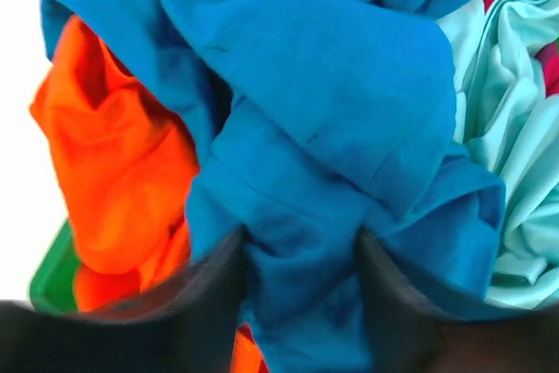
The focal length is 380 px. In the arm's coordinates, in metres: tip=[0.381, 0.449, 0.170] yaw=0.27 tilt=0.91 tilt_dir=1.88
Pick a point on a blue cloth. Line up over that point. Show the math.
Blue cloth: at (548, 146)
Spot straight below the gripper: (300, 233)
Gap right in the image ~ 0.116 m
Gap up in the image ~ 0.036 m
Image right, in the arm's axes = (cos(yaw), sin(yaw)) = (cos(0.27), sin(0.27)) = (0.964, 0.267)
Image up, in the arm's axes = (-sin(yaw), cos(yaw)) = (-0.267, 0.964)
Move = gap right * image right + gap up * image up = 0.116 * (0.964, 0.267) + 0.036 * (-0.267, 0.964) = (0.102, 0.066) m
Target = tip + move = (0.381, 0.449) + (0.102, 0.066) = (0.483, 0.515) m
Length of the move = sqrt(0.102**2 + 0.066**2) = 0.121 m
Lined up before the move (within 0.02 m)? 0.121 >= 0.02, so no
